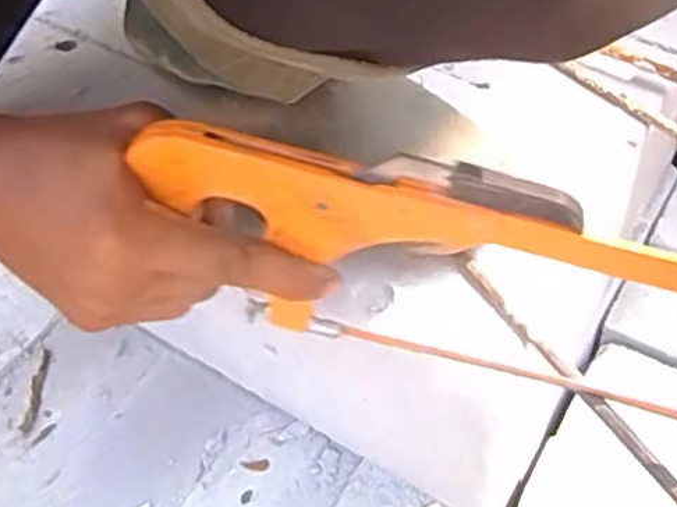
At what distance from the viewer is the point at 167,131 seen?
1.010ft

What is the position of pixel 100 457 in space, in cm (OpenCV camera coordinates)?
(-17.1, 14.8, 63.2)

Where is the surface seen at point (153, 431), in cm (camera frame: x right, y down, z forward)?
(-13.4, 13.1, 63.6)

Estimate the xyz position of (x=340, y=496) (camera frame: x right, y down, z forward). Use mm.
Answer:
(6, 166, 570)

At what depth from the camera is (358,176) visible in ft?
0.971

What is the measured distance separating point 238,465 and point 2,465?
178 mm

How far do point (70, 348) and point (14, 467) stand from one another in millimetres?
95

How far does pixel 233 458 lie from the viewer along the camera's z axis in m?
0.610

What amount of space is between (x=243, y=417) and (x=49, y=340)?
18.3 centimetres

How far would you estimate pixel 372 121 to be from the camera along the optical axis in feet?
1.437

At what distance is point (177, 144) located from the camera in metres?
0.308

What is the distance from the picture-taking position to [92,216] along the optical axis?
12.36 inches

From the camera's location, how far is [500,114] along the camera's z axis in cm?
51.5

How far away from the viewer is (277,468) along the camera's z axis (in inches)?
23.58

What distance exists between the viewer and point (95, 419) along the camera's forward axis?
0.650 metres
